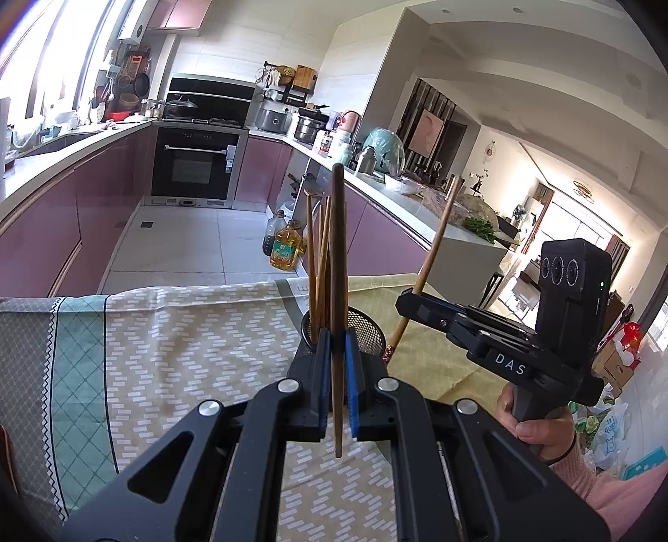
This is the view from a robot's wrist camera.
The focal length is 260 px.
### Range to the surface at column 484, row 174, in centimetres?
~416 centimeters

### Distance from camera: which is greater, the surface at column 501, row 199 or the surface at column 337, row 108?
the surface at column 501, row 199

### Estimate the distance from the camera to the surface at column 251, row 132. Measure in centimetres.
~198 centimeters

